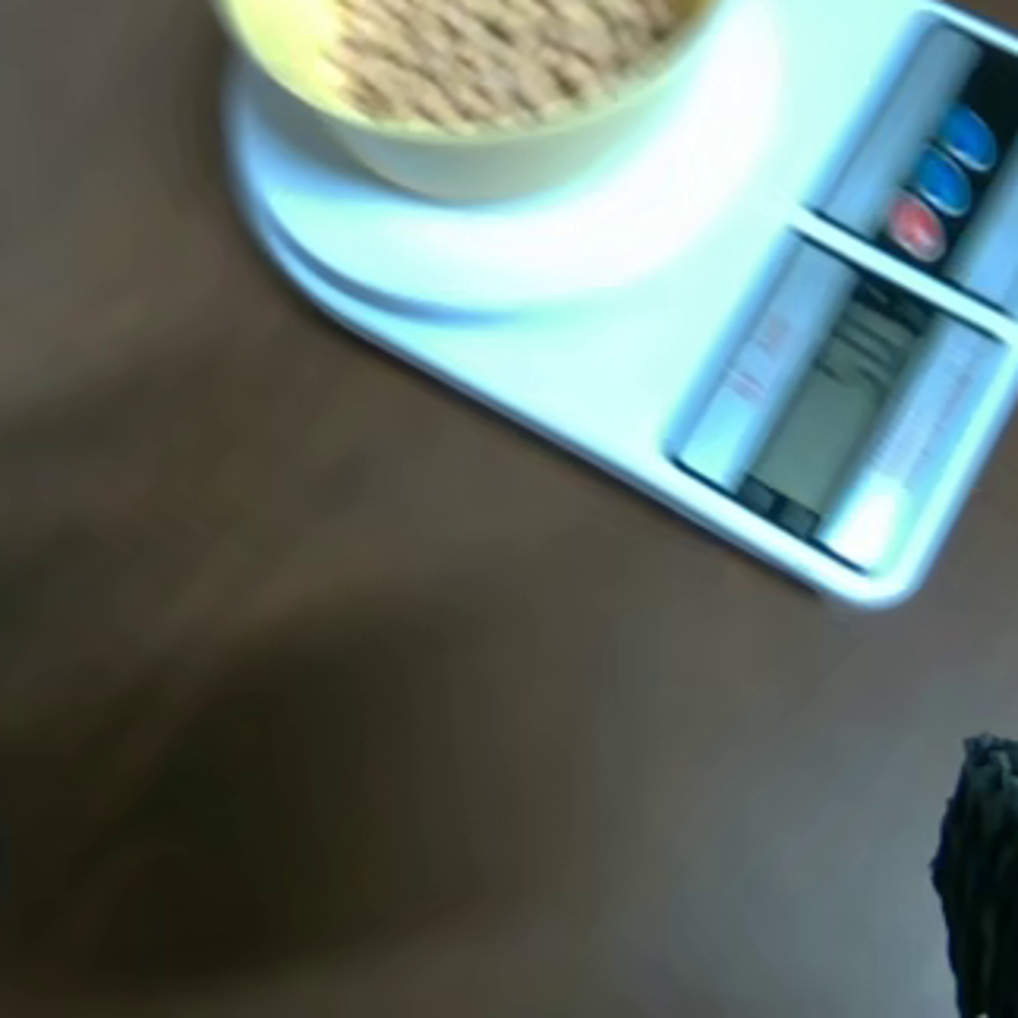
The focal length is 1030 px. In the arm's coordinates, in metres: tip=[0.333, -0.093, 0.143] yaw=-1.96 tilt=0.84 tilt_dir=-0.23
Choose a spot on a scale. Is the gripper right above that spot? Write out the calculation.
Scale: pixel (751, 313)
Going straight down, the gripper lands at: (578, 834)
Offset right in the picture: about 0.046 m
Offset up in the picture: about 0.118 m
Picture right, in the arm's axes = (cos(yaw), sin(yaw)) = (cos(-1.96), sin(-1.96)) = (-0.379, -0.925)
Picture up, in the arm's axes = (-sin(yaw), cos(yaw)) = (0.925, -0.379)
Move = offset right * picture right + offset up * picture up = 0.046 * (-0.379, -0.925) + 0.118 * (0.925, -0.379) = (0.092, -0.087) m
Target = tip + move = (0.333, -0.093) + (0.092, -0.087) = (0.425, -0.180) m
Distance to move = sqrt(0.092^2 + (-0.087)^2) = 0.127 m
Lined up (within 0.02 m)? 0.127 >= 0.02, so no
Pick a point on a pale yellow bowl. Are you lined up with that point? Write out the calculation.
Pale yellow bowl: pixel (282, 7)
Going straight down, the gripper lands at: (578, 834)
Offset right in the picture: about -0.060 m
Offset up in the picture: about 0.184 m
Picture right, in the arm's axes = (cos(yaw), sin(yaw)) = (cos(-1.96), sin(-1.96)) = (-0.379, -0.925)
Picture up, in the arm's axes = (-sin(yaw), cos(yaw)) = (0.925, -0.379)
Move = offset right * picture right + offset up * picture up = -0.060 * (-0.379, -0.925) + 0.184 * (0.925, -0.379) = (0.193, -0.014) m
Target = tip + move = (0.333, -0.093) + (0.193, -0.014) = (0.526, -0.107) m
Distance to move = sqrt(0.193^2 + (-0.014)^2) = 0.194 m
Lined up (within 0.02 m)? 0.194 >= 0.02, so no
